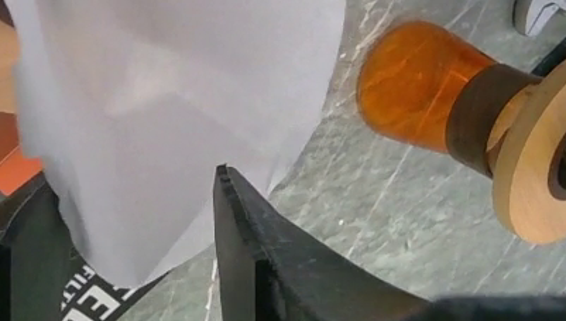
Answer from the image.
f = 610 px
Q1. Which sits in front relative to the camera, the spot at (297, 130) or the spot at (106, 120)?
A1. the spot at (106, 120)

Q2. Can you tell how far the spot at (34, 239) is from the camera?
A2. 3.7 inches

Q3. Please tell me the depth of the white paper coffee filter near (178, 30) as seen from the camera.
A3. 5.7 inches

Q4. depth of the spot at (20, 287)
A4. 3.5 inches

